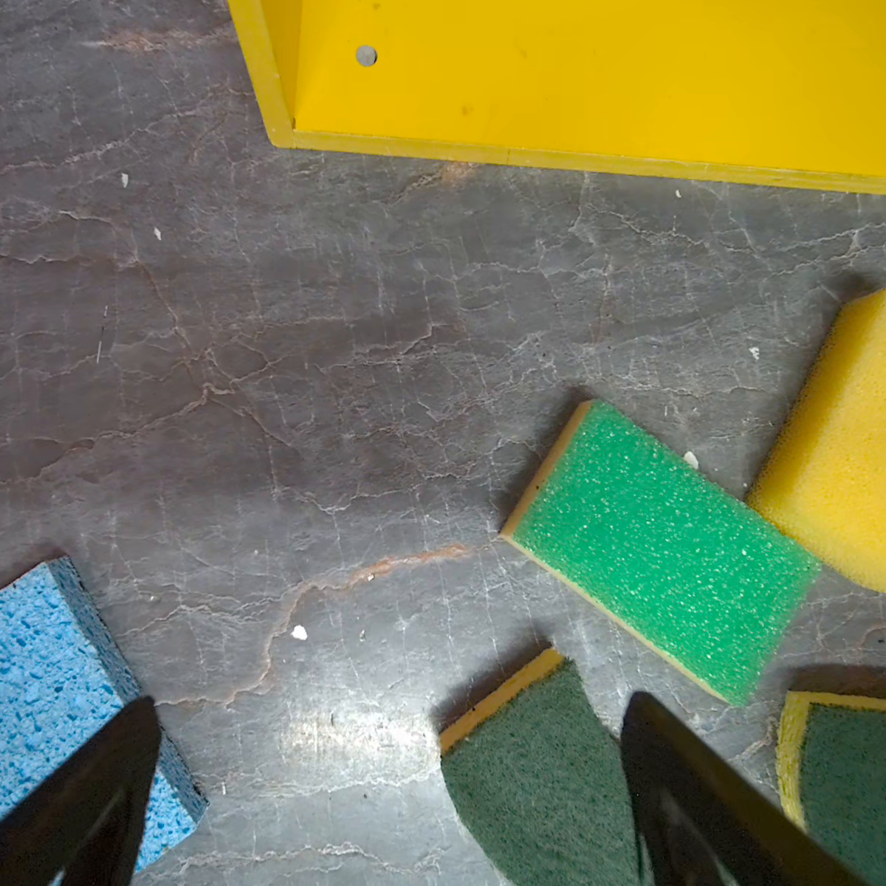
Operator: Is the gripper currently to the right of the light blue sponge @ column 9, row 690, so that it must move left? Answer yes or no.
Robot: Yes
Operator: How far does the arm still need to advance before the fingertips are even with the light blue sponge @ column 9, row 690?
Robot: 0.074 m
